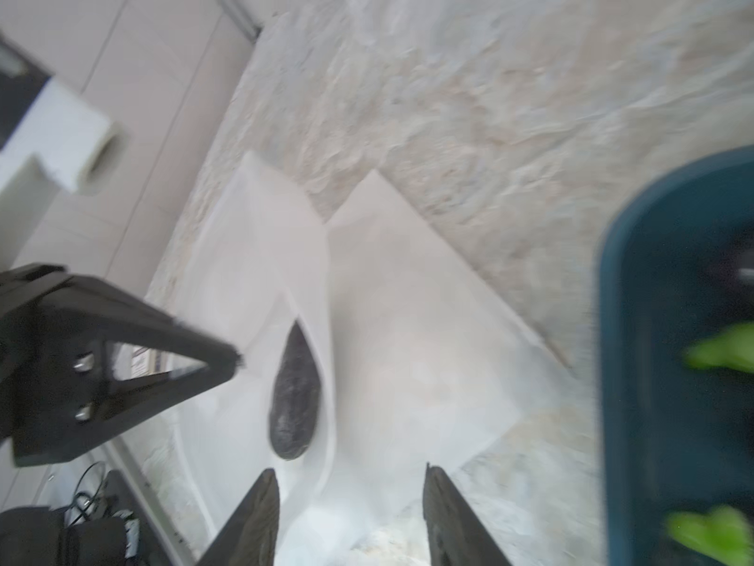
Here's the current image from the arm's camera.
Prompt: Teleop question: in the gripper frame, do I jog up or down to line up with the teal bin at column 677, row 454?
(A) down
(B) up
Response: A

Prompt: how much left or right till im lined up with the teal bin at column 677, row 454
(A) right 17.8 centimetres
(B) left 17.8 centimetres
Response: A

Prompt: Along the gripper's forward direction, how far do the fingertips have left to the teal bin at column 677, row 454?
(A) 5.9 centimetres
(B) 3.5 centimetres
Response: A

